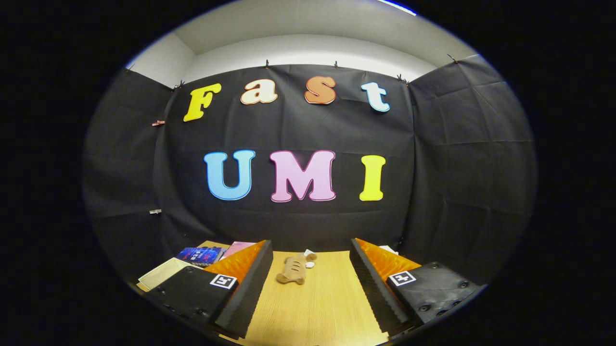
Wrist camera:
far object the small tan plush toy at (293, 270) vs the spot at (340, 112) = The spot at (340, 112).
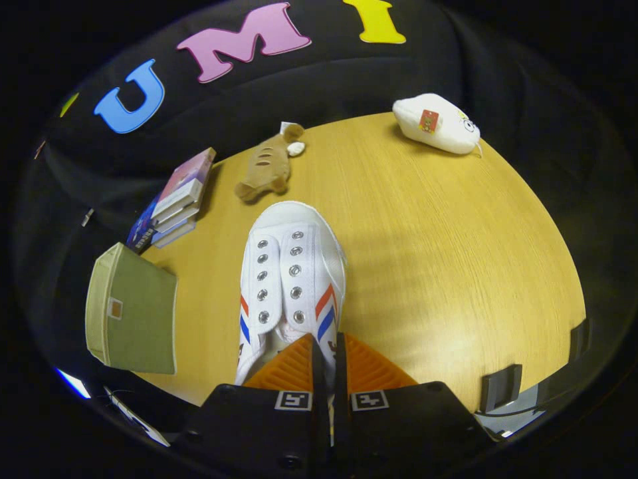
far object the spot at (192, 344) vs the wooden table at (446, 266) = The spot at (192, 344).
